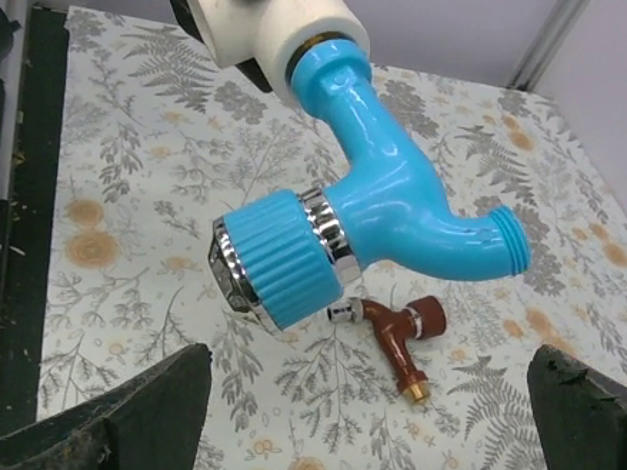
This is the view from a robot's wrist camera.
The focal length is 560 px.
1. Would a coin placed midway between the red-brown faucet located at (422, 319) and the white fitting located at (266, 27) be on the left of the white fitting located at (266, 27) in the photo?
no
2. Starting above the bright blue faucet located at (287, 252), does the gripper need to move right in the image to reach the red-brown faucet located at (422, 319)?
yes
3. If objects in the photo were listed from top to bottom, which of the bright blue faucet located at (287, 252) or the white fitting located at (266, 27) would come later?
the bright blue faucet
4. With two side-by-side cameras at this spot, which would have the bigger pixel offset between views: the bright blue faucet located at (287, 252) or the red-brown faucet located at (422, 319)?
the bright blue faucet
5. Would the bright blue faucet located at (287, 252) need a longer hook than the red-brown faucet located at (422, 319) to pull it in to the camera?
no
